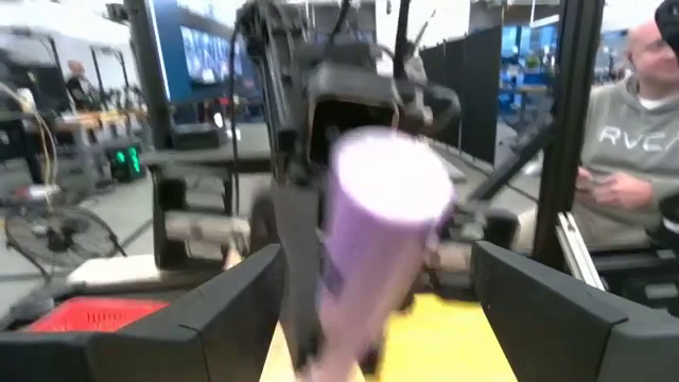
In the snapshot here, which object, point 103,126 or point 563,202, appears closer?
point 563,202

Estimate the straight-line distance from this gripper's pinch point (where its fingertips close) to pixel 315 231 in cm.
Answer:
4.2

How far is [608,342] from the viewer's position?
5.7 centimetres

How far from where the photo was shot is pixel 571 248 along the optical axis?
0.449m

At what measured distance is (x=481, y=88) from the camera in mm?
3579

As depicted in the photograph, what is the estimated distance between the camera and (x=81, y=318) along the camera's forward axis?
39.4 centimetres

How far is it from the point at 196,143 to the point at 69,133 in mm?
3740

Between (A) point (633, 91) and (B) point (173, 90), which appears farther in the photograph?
(A) point (633, 91)

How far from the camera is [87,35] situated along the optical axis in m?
4.014

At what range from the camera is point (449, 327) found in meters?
0.388

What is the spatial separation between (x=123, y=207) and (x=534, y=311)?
12.871 feet

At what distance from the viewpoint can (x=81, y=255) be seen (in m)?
2.014

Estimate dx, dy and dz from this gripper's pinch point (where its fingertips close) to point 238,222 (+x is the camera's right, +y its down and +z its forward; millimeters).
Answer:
(-65, -4, 70)

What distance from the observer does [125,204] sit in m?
3.403

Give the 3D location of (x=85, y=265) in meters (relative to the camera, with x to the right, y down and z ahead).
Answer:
(-0.437, 0.122, 0.578)

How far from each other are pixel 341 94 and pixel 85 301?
16.46 inches

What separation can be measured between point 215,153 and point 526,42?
4.360 m

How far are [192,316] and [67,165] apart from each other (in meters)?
4.524

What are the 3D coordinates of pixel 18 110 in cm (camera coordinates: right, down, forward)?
(-307.3, -79.3, 323.0)

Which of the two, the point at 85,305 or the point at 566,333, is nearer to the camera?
the point at 566,333

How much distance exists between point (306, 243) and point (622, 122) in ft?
4.590

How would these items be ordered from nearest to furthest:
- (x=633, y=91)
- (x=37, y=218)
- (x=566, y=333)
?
(x=566, y=333)
(x=633, y=91)
(x=37, y=218)

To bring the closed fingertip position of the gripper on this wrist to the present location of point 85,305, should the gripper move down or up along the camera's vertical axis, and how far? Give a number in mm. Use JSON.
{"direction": "down", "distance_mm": 110}

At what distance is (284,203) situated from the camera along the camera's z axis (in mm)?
151

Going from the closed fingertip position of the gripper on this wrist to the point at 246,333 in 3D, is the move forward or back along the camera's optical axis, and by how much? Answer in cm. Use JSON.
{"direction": "back", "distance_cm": 3.3}

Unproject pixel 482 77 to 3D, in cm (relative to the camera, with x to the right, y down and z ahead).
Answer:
(145.3, -120.8, 354.6)

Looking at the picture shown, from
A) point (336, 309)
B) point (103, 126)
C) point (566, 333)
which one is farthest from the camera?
point (103, 126)
